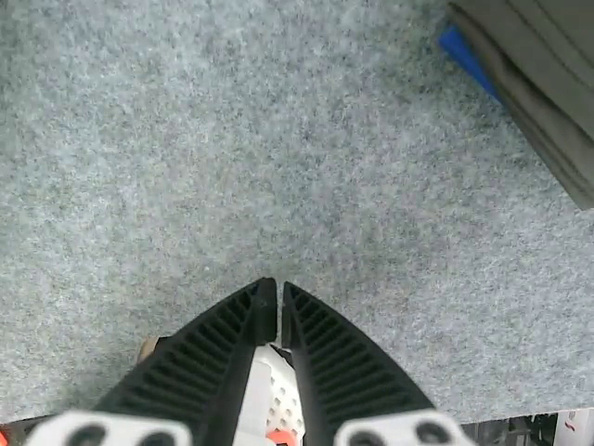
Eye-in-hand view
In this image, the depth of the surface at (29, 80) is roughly 19 centimeters.
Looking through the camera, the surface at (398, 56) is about 18 centimeters away.
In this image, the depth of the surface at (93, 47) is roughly 18 centimeters.
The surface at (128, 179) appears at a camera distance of 21 centimeters.
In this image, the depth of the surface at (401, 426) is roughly 7 centimeters.
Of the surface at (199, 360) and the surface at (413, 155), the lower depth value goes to the surface at (199, 360).
